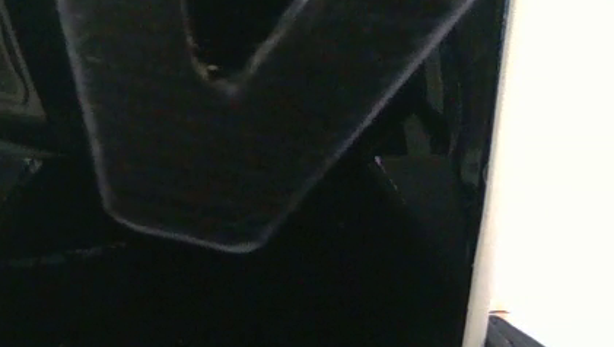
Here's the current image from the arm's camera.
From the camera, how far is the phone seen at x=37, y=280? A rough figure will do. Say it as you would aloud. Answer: eight centimetres
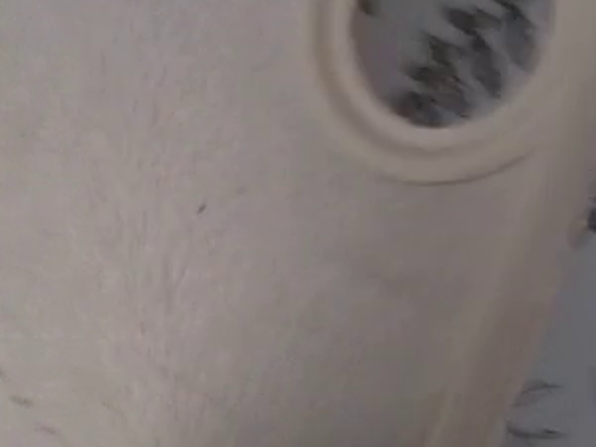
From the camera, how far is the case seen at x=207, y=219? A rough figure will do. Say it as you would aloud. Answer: ten centimetres
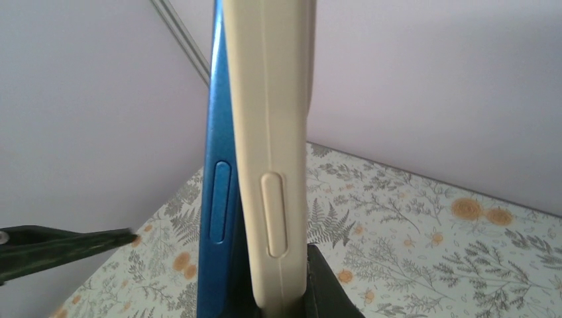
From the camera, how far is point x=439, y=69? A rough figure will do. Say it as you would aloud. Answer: thirty-four centimetres
